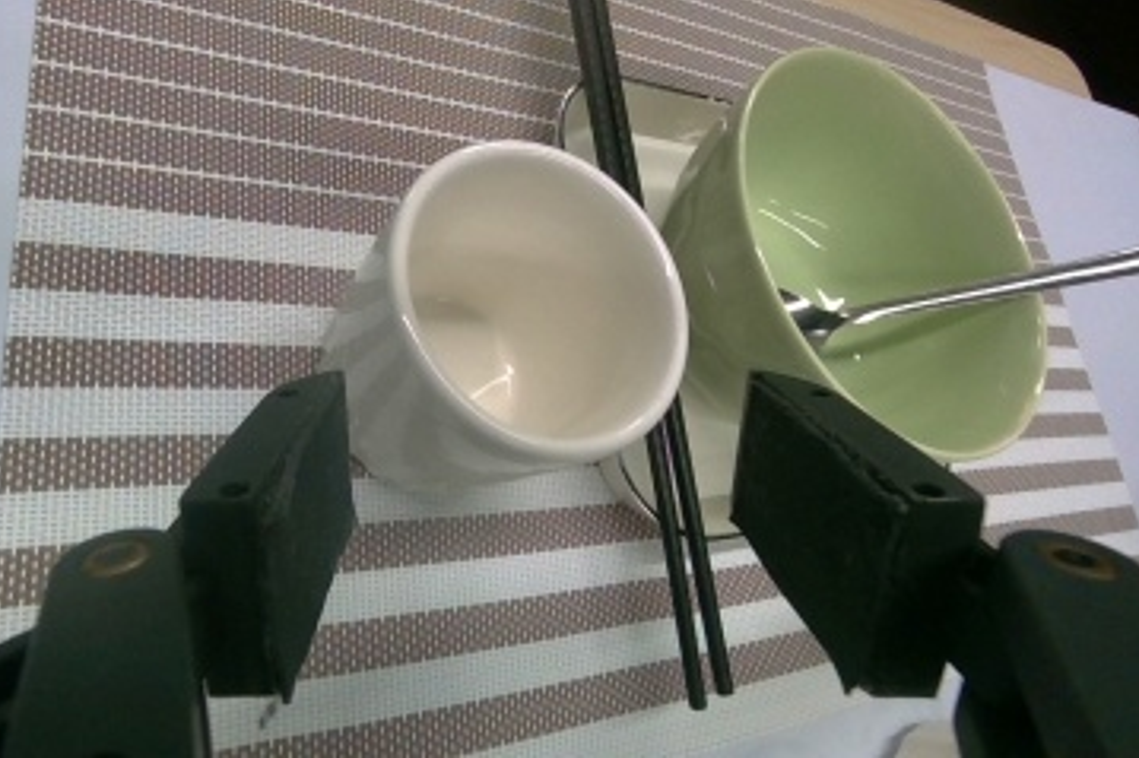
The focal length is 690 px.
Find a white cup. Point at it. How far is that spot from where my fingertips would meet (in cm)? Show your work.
Where the fingertips would meet: pixel (535, 423), depth ≈ 11.4 cm
White cup: pixel (525, 315), depth ≈ 17.8 cm
Ahead = object depth - fingertip depth = 17.8 - 11.4 = 6.4 cm
Right of the fingertips ≈ 0.3 cm
Down from the fingertips ≈ -2.4 cm
Total distance = √(ahead² + right² + down²) = √(6.4² + 0.3² + (-2.4)²) = 6.8 cm
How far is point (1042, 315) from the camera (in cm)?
20.5
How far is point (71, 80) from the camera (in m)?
0.170
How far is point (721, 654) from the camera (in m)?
0.177
